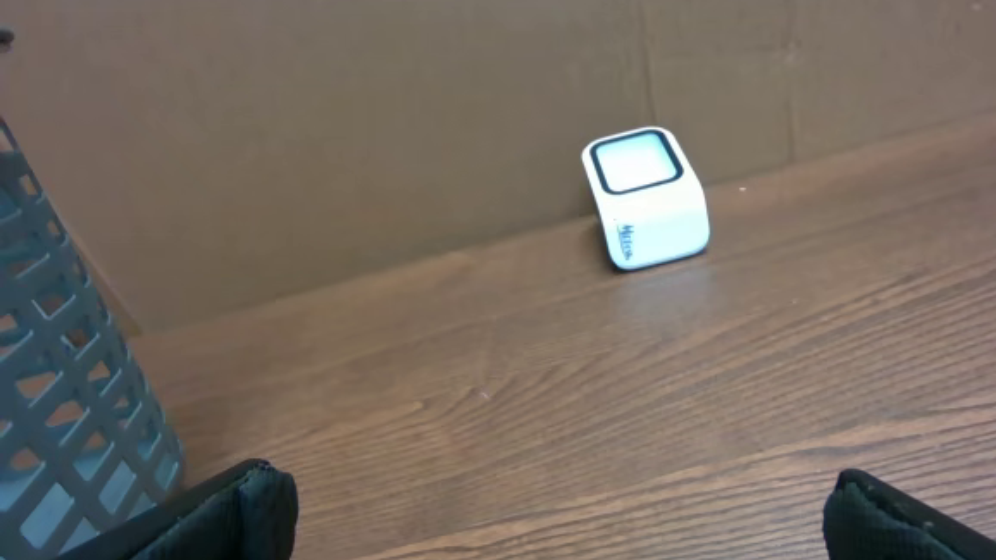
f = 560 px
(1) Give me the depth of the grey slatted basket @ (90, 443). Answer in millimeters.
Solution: 275 mm
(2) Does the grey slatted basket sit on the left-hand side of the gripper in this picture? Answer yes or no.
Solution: yes
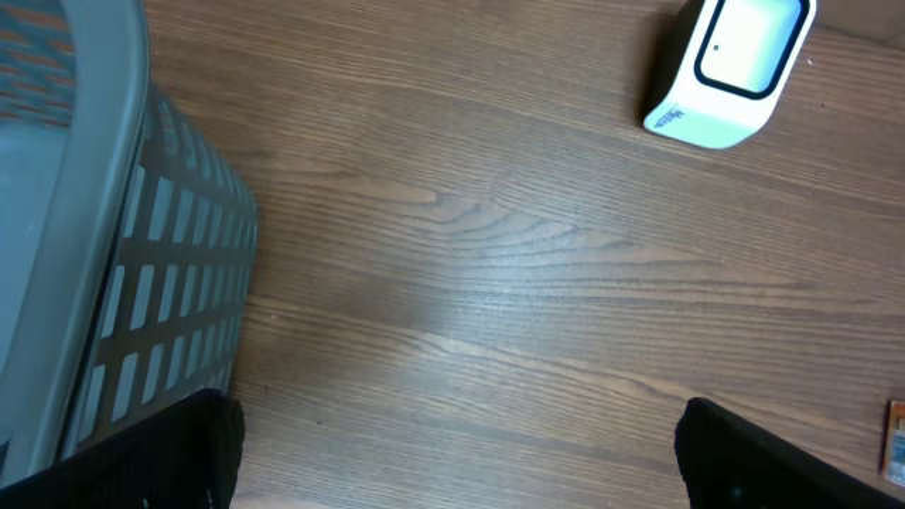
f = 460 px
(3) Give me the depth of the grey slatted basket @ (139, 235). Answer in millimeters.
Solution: 173 mm
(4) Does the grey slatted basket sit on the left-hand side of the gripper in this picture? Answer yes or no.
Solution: yes
